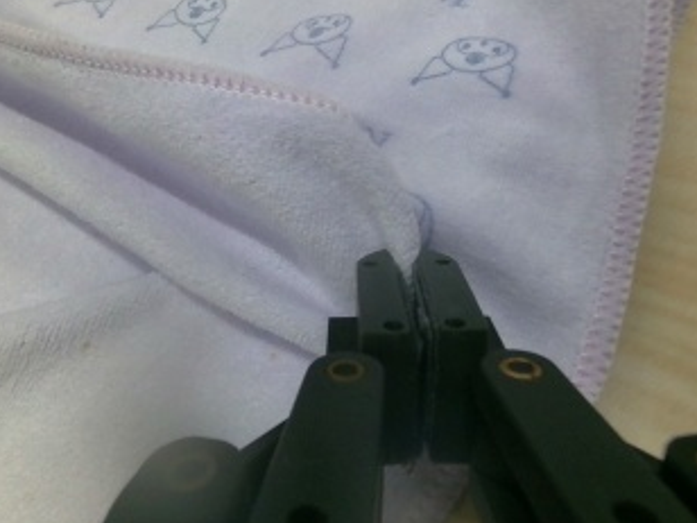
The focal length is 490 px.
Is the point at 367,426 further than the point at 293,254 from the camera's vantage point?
No

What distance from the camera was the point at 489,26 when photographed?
0.148 metres

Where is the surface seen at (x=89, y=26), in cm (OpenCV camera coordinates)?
(-10.6, -9.6, 20.2)

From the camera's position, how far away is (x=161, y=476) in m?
0.055

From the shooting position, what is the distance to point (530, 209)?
105 mm

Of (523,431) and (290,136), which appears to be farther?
(290,136)

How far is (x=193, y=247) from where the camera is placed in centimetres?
12.5

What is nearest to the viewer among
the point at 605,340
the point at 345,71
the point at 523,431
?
the point at 523,431

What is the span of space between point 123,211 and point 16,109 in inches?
3.09

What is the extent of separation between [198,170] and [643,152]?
0.106 metres

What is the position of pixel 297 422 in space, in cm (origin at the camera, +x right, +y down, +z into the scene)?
(-0.6, 2.0, 6.0)

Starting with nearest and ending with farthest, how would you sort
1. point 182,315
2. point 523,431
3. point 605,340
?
point 523,431 → point 605,340 → point 182,315

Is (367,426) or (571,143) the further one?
(571,143)

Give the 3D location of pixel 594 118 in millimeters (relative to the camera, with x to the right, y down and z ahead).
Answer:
(59, -34, 117)

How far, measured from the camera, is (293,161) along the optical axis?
113 mm

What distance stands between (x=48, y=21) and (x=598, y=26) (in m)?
0.213

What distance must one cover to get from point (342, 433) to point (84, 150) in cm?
14.6

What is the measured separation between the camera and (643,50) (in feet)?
0.395

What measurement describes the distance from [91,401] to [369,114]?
10.1 centimetres

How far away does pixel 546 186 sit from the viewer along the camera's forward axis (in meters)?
0.108

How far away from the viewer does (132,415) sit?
0.111 meters

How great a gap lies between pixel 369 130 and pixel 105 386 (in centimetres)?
9.2

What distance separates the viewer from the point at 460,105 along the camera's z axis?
0.421 ft
